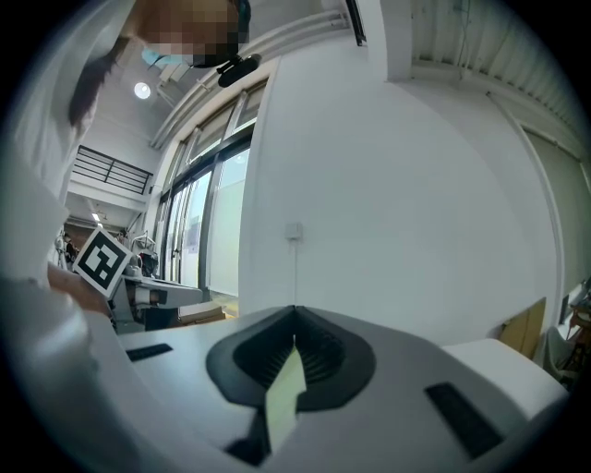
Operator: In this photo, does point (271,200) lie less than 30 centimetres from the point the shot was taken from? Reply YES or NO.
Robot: NO
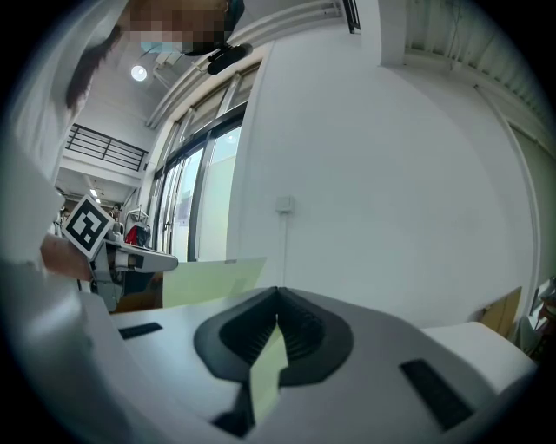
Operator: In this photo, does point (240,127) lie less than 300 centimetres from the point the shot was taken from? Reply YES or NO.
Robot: YES
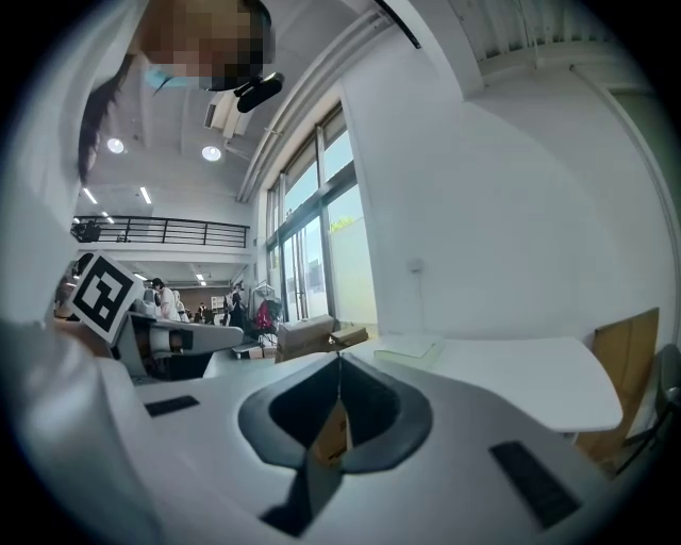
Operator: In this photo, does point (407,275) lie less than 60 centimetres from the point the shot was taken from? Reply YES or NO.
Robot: NO
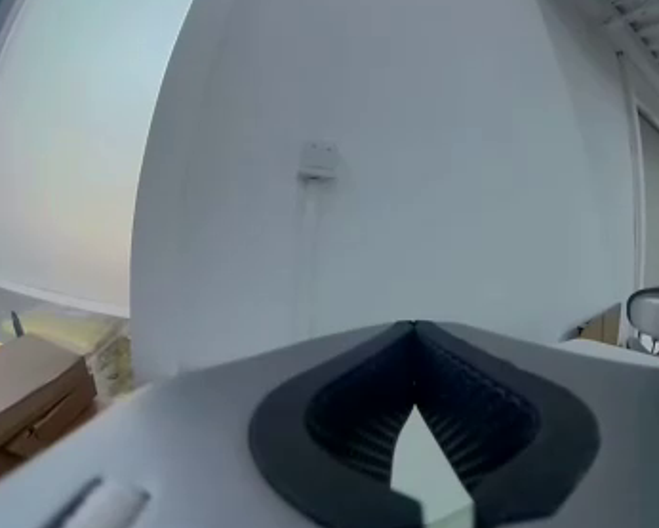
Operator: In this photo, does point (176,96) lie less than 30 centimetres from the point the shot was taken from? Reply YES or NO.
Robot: NO
